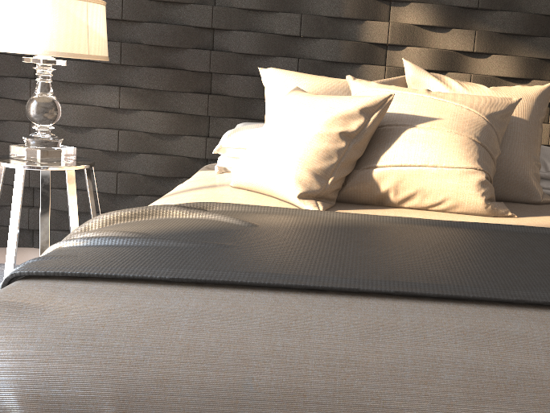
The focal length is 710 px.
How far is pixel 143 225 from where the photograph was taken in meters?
1.88

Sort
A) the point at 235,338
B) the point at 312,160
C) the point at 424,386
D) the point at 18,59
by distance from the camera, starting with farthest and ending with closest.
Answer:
the point at 18,59, the point at 312,160, the point at 235,338, the point at 424,386

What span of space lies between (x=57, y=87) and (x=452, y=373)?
2.68 m

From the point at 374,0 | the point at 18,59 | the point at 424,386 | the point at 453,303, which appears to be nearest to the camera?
the point at 424,386

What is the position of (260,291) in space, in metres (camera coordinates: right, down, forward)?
(-0.03, 0.17, 1.46)

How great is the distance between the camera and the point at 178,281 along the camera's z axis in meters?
1.48

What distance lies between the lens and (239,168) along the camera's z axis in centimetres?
242

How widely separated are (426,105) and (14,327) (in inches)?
58.5

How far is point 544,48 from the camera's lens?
3.11 meters

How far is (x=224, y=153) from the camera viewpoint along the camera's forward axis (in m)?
2.92

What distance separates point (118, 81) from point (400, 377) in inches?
99.3

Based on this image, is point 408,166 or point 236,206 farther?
point 408,166

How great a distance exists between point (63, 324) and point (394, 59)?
2.27 metres

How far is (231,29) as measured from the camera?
3.28 metres

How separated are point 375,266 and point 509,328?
0.34 metres

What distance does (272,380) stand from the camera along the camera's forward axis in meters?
1.25

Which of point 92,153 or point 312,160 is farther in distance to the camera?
point 92,153

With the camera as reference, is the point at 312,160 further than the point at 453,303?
Yes

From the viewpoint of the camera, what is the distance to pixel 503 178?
2508mm

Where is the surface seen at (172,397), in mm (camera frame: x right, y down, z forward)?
(-170, 322, 1252)

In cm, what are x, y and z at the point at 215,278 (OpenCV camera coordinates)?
(-12, 15, 147)

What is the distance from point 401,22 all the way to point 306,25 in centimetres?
44

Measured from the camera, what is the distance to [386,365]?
4.10 ft
